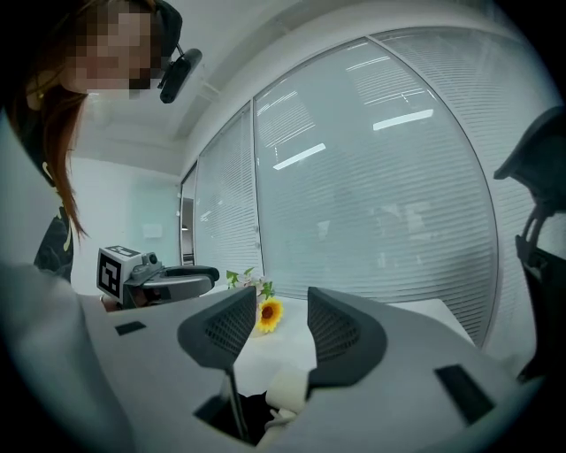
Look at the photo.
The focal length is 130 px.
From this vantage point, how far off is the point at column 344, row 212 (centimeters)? 51.4
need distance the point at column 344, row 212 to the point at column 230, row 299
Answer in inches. 21.2
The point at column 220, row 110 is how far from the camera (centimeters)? 134.7
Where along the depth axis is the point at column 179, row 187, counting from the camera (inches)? 83.0
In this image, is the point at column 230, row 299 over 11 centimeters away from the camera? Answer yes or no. no
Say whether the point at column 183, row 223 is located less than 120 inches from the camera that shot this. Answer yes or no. yes
